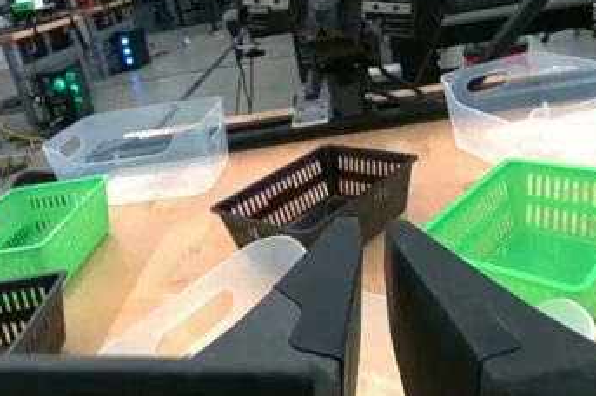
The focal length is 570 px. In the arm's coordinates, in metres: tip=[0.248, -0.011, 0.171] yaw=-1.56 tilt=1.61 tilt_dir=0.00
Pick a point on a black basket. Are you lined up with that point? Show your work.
Black basket: pixel (0, 316)
Where the gripper would land, going straight down: below the image
Gap right in the image ≈ -0.272 m
Gap up in the image ≈ 0.250 m
Image right, in the arm's axes = (cos(yaw), sin(yaw)) = (cos(-1.56), sin(-1.56)) = (0.011, -1.000)
Image up, in the arm's axes = (-sin(yaw), cos(yaw)) = (1.000, 0.011)
Move = gap right · image right + gap up · image up = -0.272 · (0.011, -1.000) + 0.250 · (1.000, 0.011) = (0.247, 0.275) m
Target = tip + move = (0.248, -0.011) + (0.247, 0.275) = (0.495, 0.264) m
Length of the move = √(0.247² + 0.275²) = 0.370 m
Lined up (within 0.02 m)? 0.370 ≥ 0.02, so no
